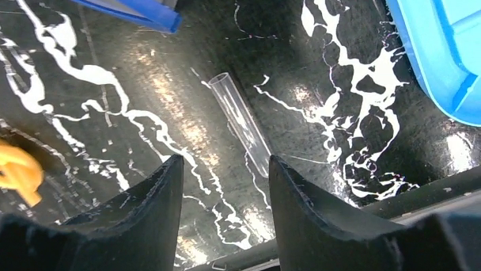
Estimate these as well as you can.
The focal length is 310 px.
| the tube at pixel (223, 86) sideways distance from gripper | Left 0.1 inches. |
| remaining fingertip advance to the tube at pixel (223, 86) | 2.3 inches. |
